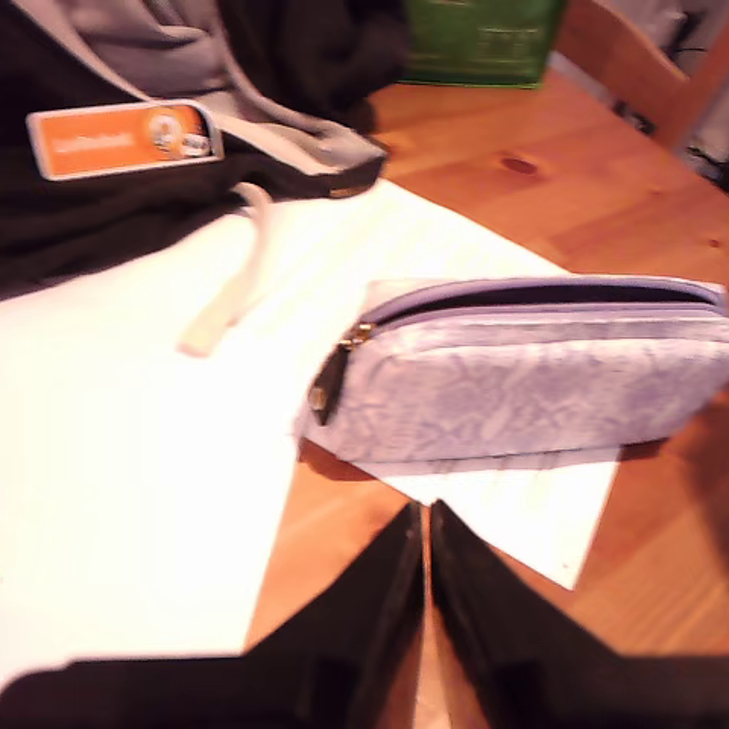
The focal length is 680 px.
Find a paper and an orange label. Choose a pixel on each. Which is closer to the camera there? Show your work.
Paper: at (126, 463), depth ≈ 28.1 cm
Orange label: at (123, 137), depth ≈ 39.5 cm
Compare the depths: 28.1 < 39.5
Closer: paper
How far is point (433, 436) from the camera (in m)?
0.296
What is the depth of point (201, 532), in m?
0.270
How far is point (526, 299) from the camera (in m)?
0.269
